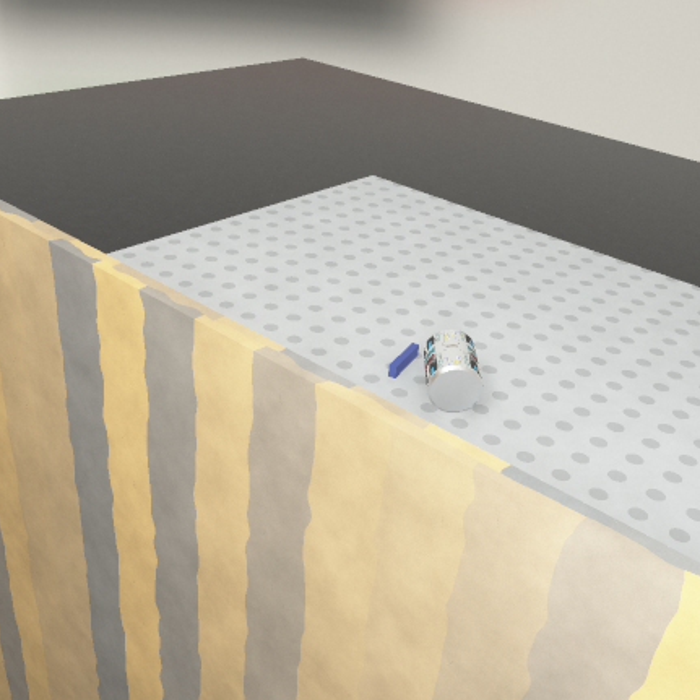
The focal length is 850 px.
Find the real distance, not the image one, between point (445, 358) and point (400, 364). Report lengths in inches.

3.9 inches

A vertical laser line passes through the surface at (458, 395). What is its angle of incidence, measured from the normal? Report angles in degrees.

90 deg

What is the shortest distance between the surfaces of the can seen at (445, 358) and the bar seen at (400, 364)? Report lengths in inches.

1.0 inches

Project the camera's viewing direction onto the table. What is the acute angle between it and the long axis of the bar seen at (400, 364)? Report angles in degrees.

25 deg

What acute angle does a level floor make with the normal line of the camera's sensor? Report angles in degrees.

29 deg

